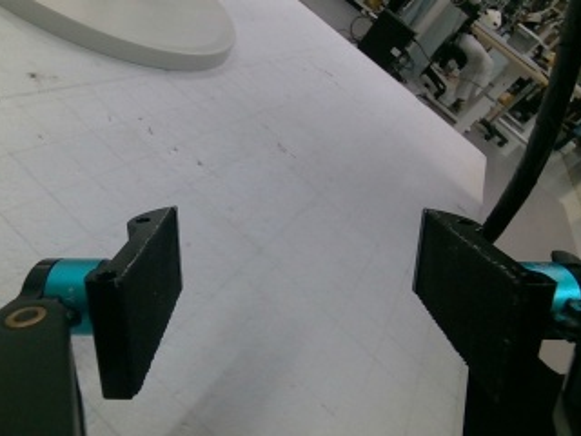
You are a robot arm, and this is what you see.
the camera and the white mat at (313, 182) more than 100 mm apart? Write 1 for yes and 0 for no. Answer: 1
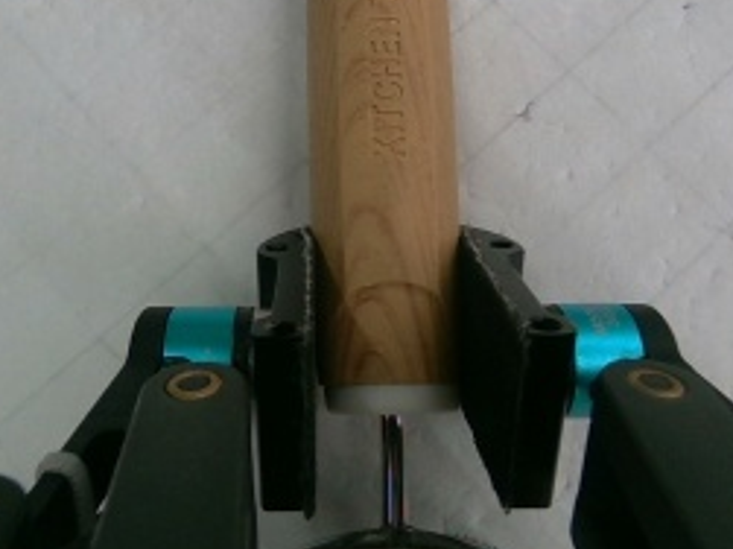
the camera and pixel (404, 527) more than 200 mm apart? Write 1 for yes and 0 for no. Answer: 0
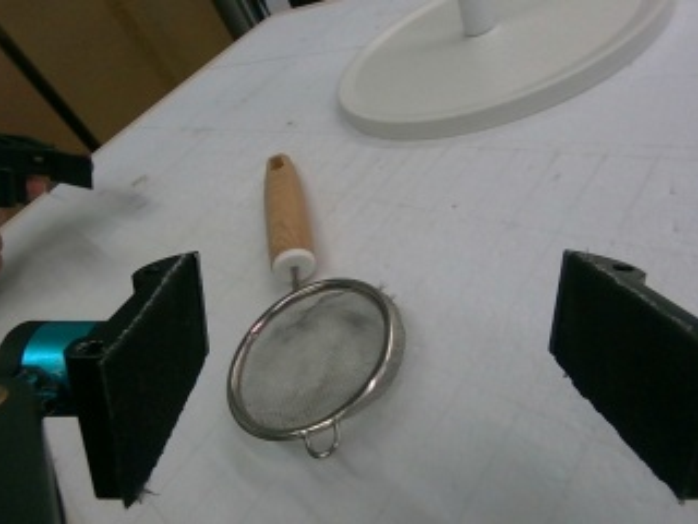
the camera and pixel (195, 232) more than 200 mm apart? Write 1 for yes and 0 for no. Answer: 1
